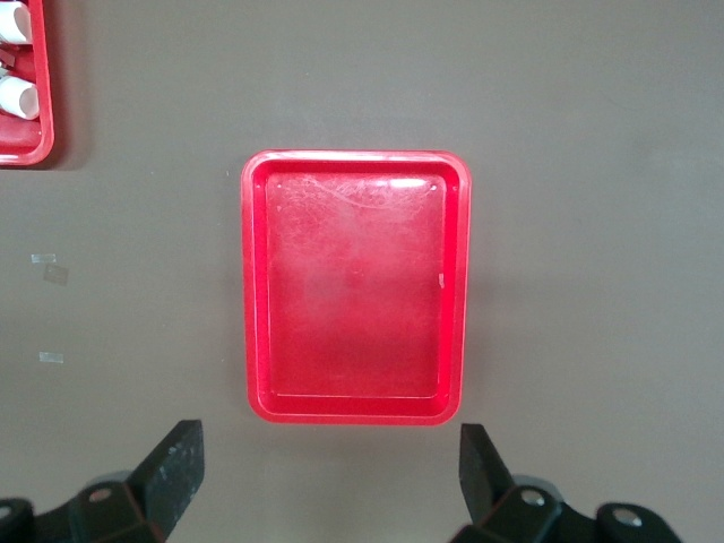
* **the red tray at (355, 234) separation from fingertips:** 39.0 centimetres
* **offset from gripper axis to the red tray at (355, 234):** right by 0.3 centimetres, up by 6.3 centimetres
